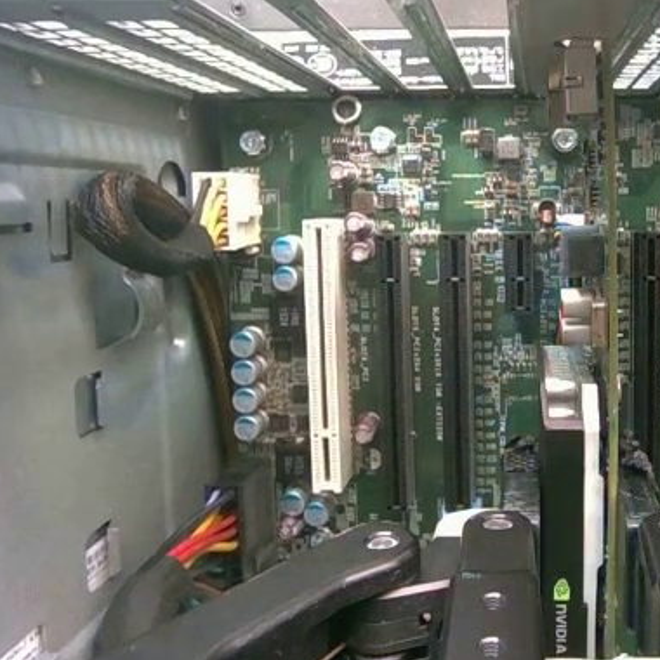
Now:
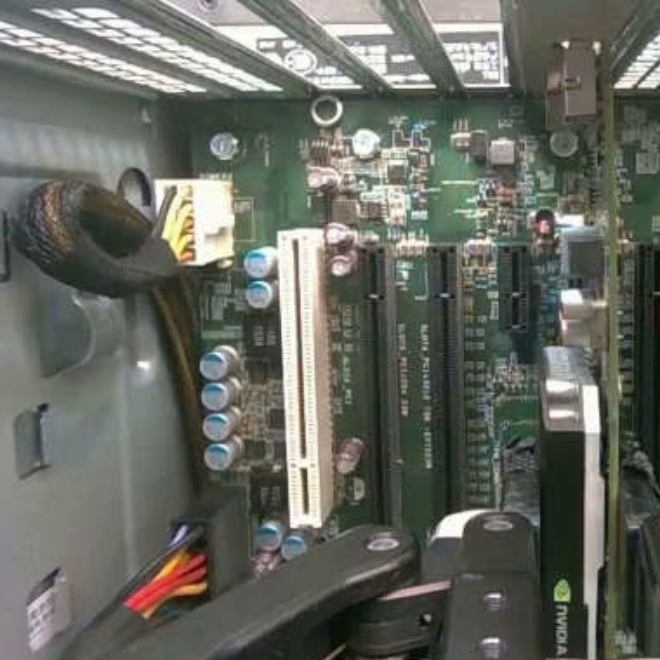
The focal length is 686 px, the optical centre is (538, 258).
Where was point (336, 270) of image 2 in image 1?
[355, 256]
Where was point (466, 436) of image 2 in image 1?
[474, 411]
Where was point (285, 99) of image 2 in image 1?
[309, 99]
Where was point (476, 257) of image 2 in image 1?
[484, 245]
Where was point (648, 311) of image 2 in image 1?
[643, 294]
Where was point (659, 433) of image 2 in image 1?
[653, 408]
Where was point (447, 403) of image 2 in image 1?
[457, 380]
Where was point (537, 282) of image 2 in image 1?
[540, 268]
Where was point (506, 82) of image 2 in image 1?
[511, 83]
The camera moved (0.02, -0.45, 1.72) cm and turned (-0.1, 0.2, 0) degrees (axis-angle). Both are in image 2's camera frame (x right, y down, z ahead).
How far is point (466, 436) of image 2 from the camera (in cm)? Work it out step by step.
Match in image 1: (474, 411)
Lens distortion: small
With the camera's turn undone = (474, 411) rotated by (0.1, -0.2, 0) degrees = (472, 410)
Parallax in y = 410 - 436 = -26 px
Pixels from centre = 410 - 258 = 152 px
Depth = (focal length · move down - pixels from centre · move ahead) / parallax = (686 · (-0.45) - 152 · 1.72) / (-26) = (-308.7 - 261.44) / (-26) = -570.14 / (-26) = 21.9 cm
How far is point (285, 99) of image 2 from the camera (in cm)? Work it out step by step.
Match in image 1: (309, 99)
Lens distortion: small
With the camera's turn undone = (309, 99) rotated by (0.1, -0.2, 0) degrees = (306, 98)
Parallax in x = 306 - 285 = 21 px
Pixels from centre = 306 - 538 = -232 px
Depth = (focal length · move right - pixels from centre · move ahead) / parallax = (686 · 0.02 - (-232) · 1.72) / 21 = (13.72 - (-399.04)) / 21 = 412.76 / 21 = 19.7 cm
